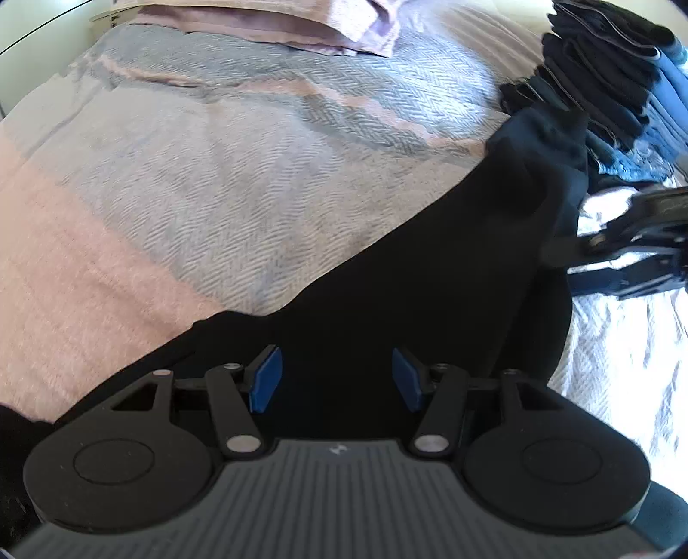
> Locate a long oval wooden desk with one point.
This image doesn't seem to have a long oval wooden desk in it.
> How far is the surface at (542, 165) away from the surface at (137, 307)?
Estimated: 32.5cm.
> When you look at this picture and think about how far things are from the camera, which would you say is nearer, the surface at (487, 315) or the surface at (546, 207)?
That would be the surface at (487, 315).
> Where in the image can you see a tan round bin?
I can't tell, because I don't see any tan round bin.
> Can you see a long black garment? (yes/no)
yes
